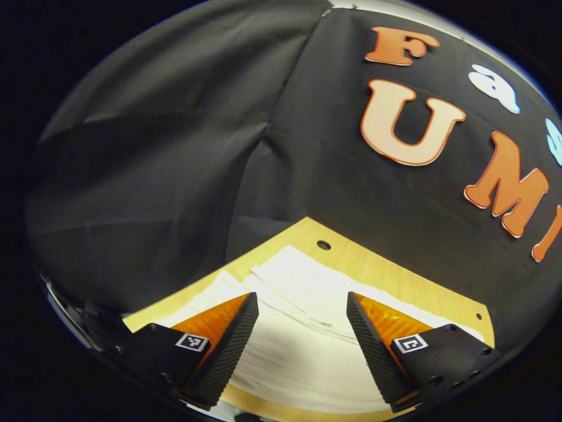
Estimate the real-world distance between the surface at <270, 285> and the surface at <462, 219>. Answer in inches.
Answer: Approximately 22.4 inches
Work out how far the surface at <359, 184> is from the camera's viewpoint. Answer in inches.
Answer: Approximately 21.0 inches
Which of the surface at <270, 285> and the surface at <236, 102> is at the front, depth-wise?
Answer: The surface at <270, 285>
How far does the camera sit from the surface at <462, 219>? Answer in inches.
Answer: Approximately 14.2 inches
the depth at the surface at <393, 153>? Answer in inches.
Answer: Approximately 17.4 inches
